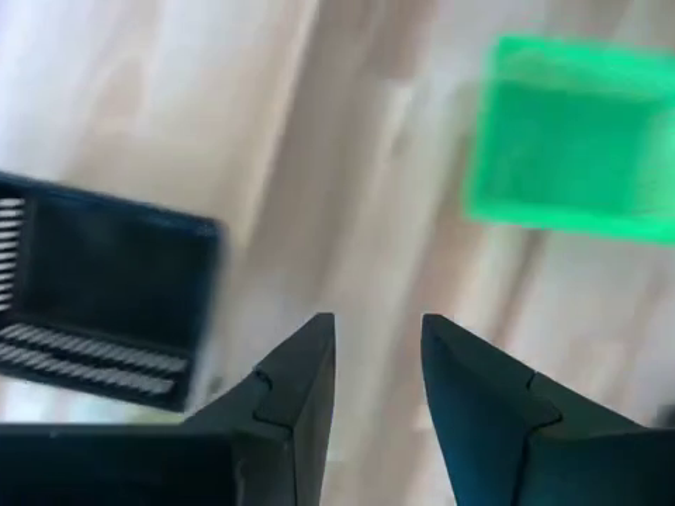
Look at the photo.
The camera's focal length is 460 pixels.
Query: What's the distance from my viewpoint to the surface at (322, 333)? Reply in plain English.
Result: Depth: 92 millimetres.
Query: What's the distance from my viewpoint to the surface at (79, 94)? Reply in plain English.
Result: Depth: 327 millimetres.
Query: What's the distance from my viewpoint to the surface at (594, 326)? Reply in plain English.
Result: Depth: 350 millimetres.
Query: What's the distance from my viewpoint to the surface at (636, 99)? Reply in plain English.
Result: Depth: 320 millimetres.
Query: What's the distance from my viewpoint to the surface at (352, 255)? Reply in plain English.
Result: Depth: 347 millimetres.
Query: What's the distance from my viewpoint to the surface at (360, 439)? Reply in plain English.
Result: Depth: 363 millimetres.
